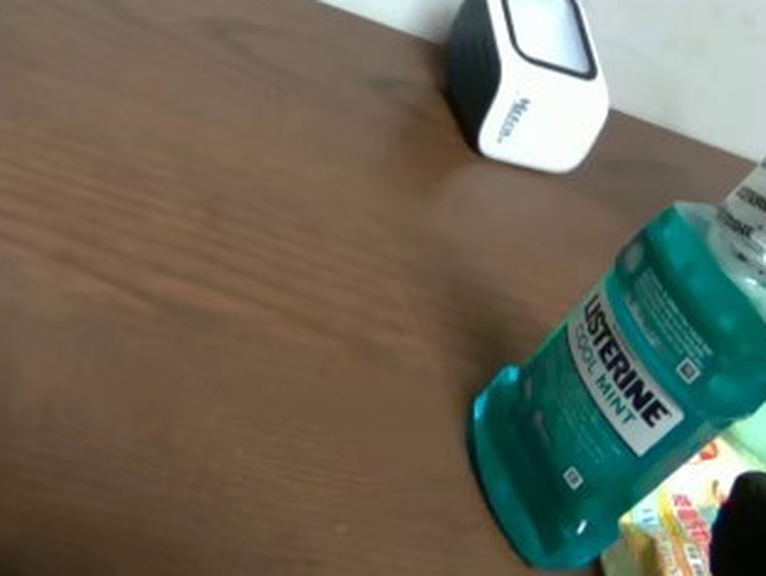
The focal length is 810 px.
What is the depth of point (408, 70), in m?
0.580
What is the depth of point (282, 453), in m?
0.294
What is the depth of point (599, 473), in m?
0.271
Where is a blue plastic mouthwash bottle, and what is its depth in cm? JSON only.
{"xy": [685, 334], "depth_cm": 24.2}
